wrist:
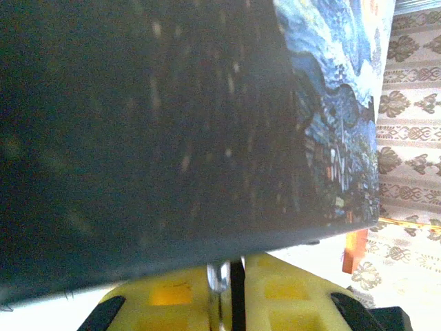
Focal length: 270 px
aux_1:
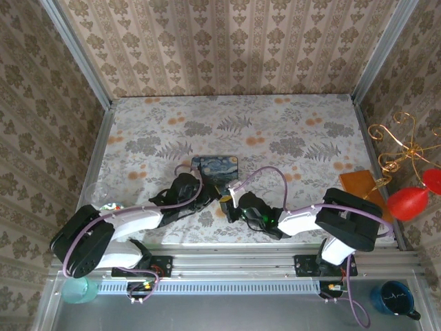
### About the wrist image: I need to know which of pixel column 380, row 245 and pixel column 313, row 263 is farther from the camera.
pixel column 380, row 245

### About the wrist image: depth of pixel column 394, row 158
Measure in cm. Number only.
64.0

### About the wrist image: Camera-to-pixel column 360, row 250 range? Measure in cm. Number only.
55.8

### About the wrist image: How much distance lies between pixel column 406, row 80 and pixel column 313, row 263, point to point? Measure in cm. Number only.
54.5

